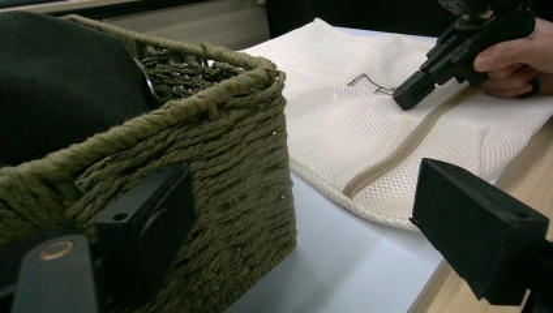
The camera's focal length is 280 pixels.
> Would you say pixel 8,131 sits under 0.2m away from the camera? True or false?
True.
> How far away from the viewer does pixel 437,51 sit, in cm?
That's 30.1cm.
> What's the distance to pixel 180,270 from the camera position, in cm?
The depth is 12.2cm.
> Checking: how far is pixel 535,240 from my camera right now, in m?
I'd estimate 0.061m.
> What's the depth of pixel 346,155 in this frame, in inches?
Looks like 9.9in.
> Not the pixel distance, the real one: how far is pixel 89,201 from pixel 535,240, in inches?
4.4in or so.
